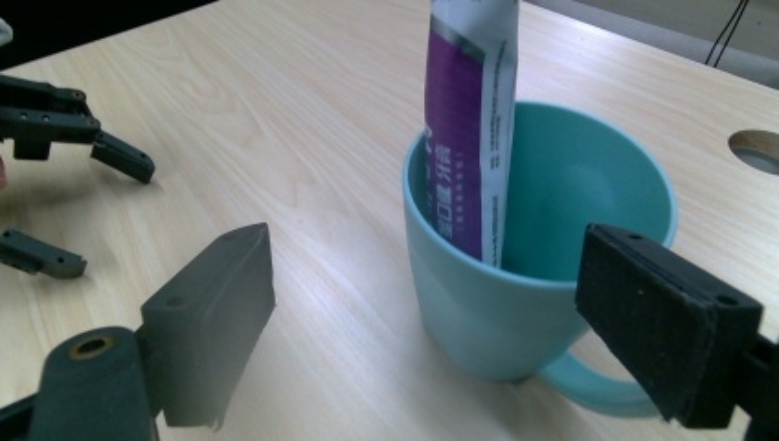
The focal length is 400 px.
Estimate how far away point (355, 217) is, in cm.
25.8
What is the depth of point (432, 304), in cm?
16.3
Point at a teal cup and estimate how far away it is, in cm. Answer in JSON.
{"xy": [504, 322], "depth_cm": 13.5}
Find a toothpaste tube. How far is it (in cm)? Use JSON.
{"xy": [471, 43], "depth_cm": 12.0}
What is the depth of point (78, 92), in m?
0.266
